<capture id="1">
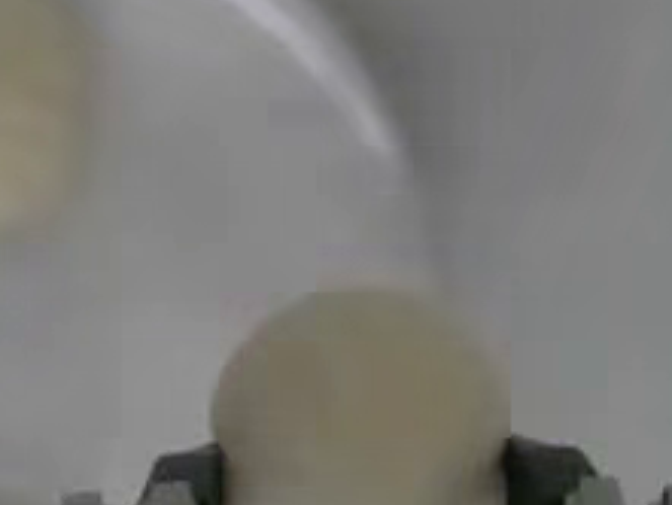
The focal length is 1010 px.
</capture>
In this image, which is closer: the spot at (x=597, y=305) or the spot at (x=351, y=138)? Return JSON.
{"answer": "spot at (x=351, y=138)"}
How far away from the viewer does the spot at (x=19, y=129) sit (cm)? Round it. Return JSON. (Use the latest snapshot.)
{"answer_cm": 31}
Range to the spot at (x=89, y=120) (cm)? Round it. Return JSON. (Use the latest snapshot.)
{"answer_cm": 32}
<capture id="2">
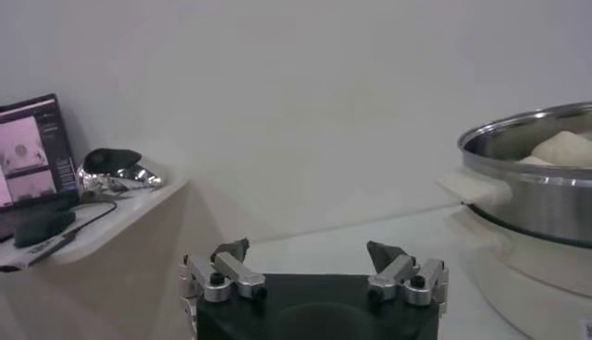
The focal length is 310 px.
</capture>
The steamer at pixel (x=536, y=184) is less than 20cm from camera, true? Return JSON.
{"answer": false}
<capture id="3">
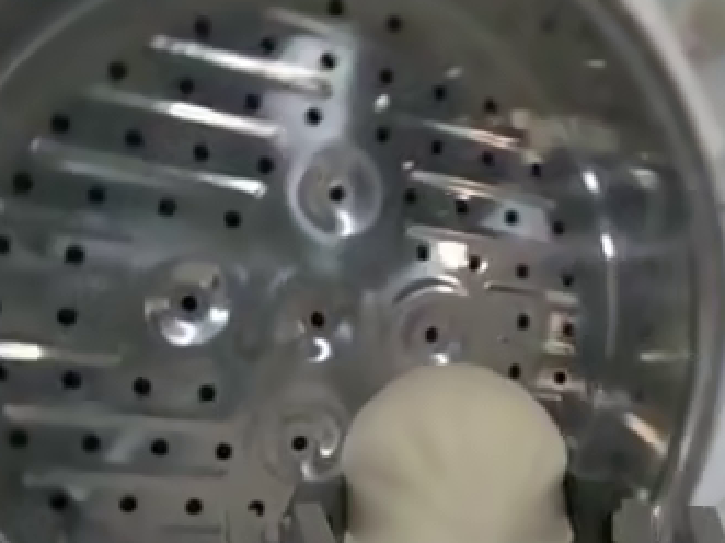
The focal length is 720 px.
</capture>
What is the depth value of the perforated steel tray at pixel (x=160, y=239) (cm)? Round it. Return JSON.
{"answer_cm": 28}
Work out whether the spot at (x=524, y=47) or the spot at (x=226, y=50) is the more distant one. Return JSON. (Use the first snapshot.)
{"answer": "spot at (x=524, y=47)"}
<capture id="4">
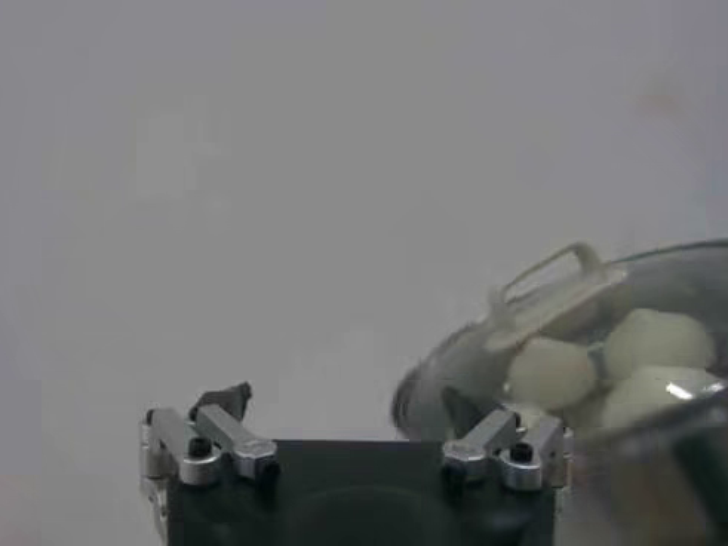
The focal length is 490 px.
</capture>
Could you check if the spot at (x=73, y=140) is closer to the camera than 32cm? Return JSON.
{"answer": false}
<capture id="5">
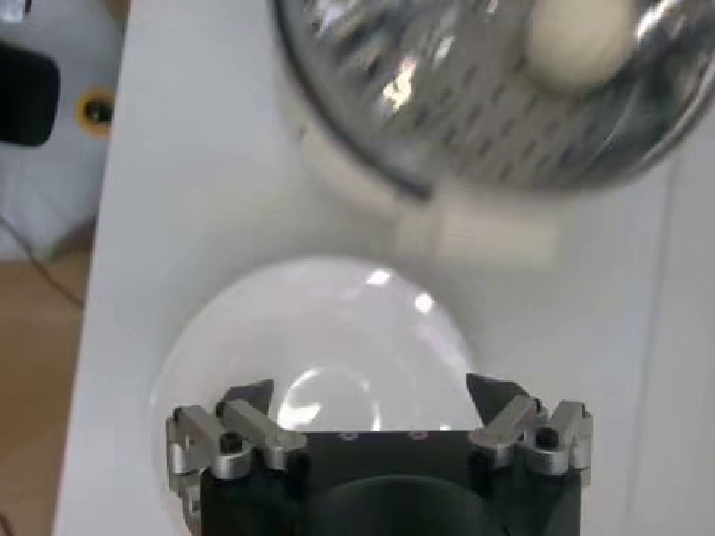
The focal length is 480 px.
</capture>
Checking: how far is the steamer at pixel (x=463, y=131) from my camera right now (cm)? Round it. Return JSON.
{"answer_cm": 34}
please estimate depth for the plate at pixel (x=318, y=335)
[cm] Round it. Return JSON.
{"answer_cm": 46}
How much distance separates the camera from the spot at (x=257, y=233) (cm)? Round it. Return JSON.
{"answer_cm": 45}
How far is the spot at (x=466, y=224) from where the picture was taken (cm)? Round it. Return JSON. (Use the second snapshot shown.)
{"answer_cm": 37}
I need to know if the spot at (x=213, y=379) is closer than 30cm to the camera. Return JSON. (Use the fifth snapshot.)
{"answer": false}
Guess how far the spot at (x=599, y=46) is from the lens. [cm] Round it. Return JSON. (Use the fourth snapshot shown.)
{"answer_cm": 73}
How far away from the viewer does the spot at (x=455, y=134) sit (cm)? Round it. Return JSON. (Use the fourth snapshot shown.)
{"answer_cm": 69}
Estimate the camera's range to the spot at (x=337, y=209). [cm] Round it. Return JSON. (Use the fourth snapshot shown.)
{"answer_cm": 66}
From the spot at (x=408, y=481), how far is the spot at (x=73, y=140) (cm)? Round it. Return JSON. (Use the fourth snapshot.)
{"answer_cm": 64}
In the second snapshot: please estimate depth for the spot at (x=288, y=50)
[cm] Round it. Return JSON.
{"answer_cm": 63}
